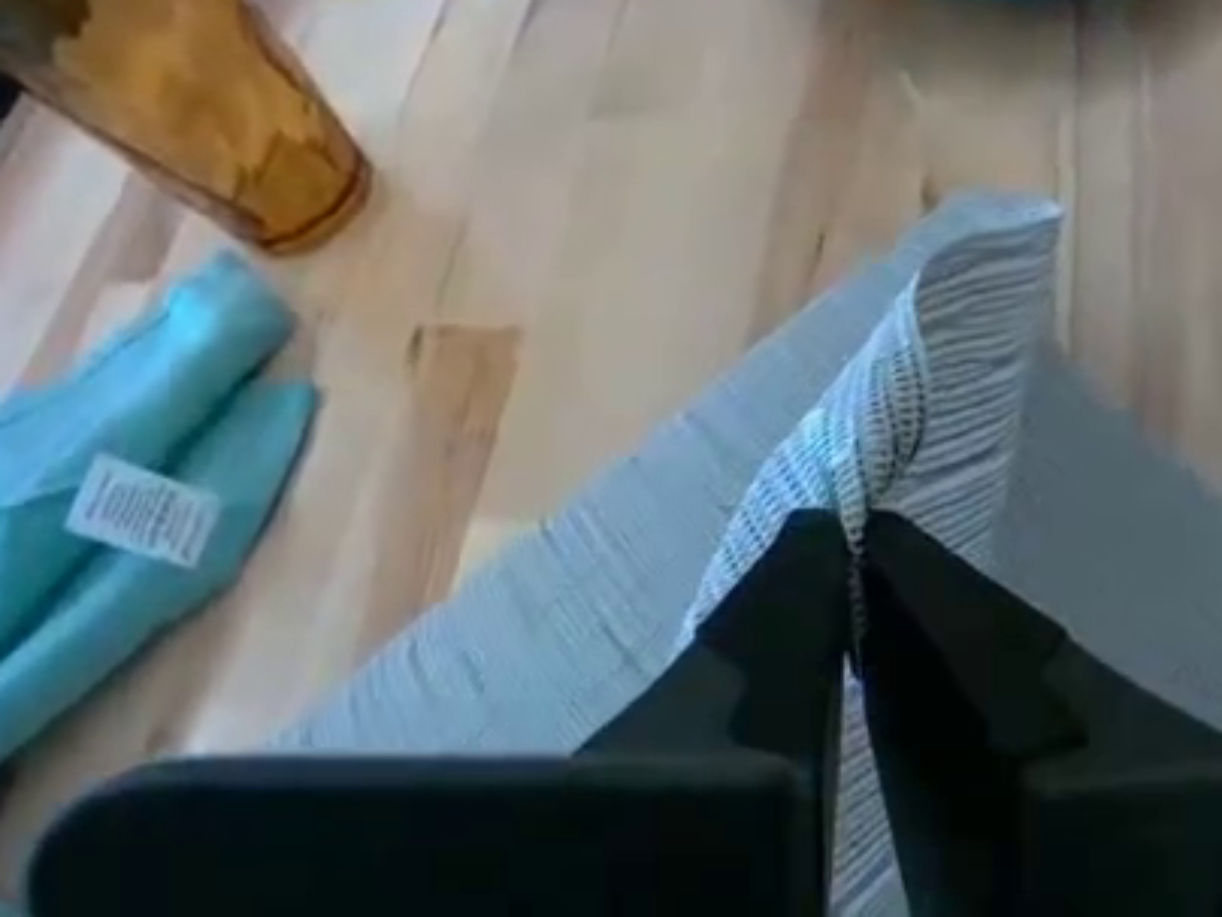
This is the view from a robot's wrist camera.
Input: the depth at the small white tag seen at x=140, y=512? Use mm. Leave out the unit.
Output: 320
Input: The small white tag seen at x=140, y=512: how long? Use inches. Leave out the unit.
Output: 1.7
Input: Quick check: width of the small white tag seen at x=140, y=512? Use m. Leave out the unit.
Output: 0.025
